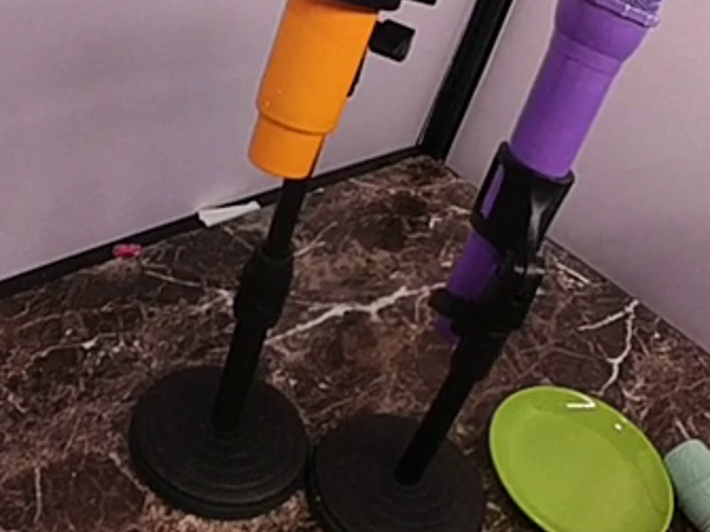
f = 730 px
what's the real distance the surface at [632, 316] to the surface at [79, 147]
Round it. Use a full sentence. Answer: Measured in 3D, the distance from the surface at [632, 316] to the surface at [79, 147] is 54 cm.
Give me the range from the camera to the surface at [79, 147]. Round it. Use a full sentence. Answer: The distance between the lens and the surface at [79, 147] is 48 cm.
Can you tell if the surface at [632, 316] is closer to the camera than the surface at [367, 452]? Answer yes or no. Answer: No
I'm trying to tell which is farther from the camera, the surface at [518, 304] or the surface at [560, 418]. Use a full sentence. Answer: Looking at the surface at [518, 304] and the surface at [560, 418], the one further back is the surface at [560, 418].
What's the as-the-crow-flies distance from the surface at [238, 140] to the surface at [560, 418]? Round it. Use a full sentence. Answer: The segment joining the surface at [238, 140] and the surface at [560, 418] has a length of 35 cm.
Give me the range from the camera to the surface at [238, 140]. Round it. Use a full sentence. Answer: Along the camera's viewing axis, the surface at [238, 140] is 62 cm out.
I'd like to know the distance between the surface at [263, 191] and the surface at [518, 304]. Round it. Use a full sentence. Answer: In the real scene, the surface at [263, 191] and the surface at [518, 304] are separated by 40 cm, point to point.
